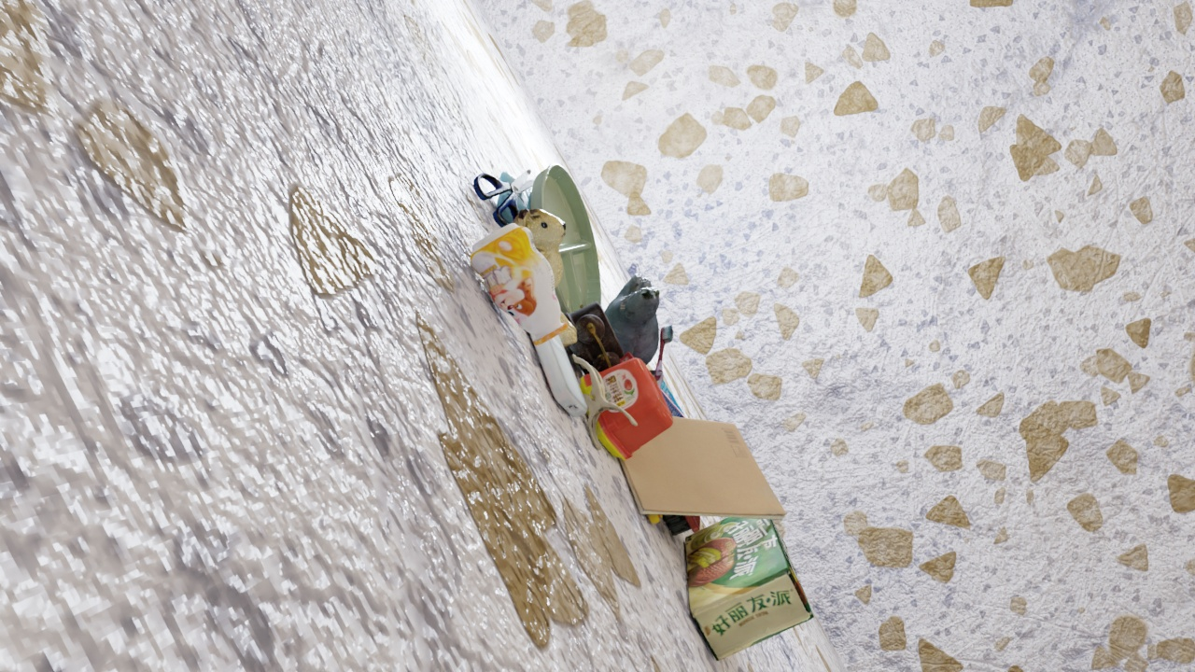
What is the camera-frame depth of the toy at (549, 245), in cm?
94.4
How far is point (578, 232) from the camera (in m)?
1.12
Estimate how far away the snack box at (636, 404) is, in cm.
94.9
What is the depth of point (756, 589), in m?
0.96
